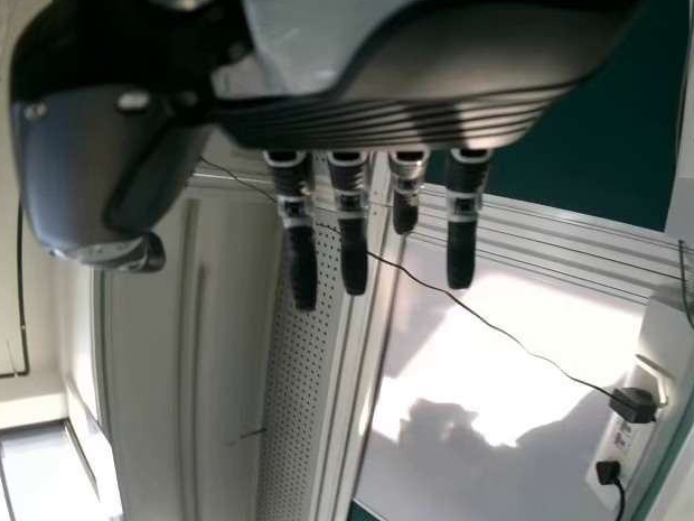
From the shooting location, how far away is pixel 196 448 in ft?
3.35

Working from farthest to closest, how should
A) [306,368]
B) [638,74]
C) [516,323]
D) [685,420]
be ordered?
[306,368] → [516,323] → [638,74] → [685,420]

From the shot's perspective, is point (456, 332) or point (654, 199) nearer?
point (654, 199)

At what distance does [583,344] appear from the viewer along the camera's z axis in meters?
0.59

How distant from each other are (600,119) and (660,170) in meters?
0.12

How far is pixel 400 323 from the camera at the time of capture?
82.1 centimetres

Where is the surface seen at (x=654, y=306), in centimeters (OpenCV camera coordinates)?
(43.8, 6.6, 50.4)

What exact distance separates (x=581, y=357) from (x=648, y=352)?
0.12 metres

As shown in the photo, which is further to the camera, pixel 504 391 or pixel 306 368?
pixel 306 368

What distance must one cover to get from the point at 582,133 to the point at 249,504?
4.267 feet

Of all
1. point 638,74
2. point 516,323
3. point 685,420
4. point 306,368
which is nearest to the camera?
point 685,420

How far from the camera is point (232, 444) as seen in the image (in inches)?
43.13

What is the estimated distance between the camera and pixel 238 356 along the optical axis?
1.07 meters

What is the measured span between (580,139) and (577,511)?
60.3cm

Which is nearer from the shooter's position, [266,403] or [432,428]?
[432,428]

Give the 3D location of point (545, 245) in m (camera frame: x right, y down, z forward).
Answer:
(0.323, -0.024, 0.640)

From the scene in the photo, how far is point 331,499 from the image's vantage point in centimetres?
94.4

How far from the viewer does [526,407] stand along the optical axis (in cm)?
64.6

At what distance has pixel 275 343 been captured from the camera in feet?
3.50

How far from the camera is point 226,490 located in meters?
1.10

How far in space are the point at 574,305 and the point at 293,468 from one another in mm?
821

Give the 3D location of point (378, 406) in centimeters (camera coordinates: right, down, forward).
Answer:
(6.5, 30.5, 85.0)

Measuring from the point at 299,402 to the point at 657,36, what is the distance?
106.2cm
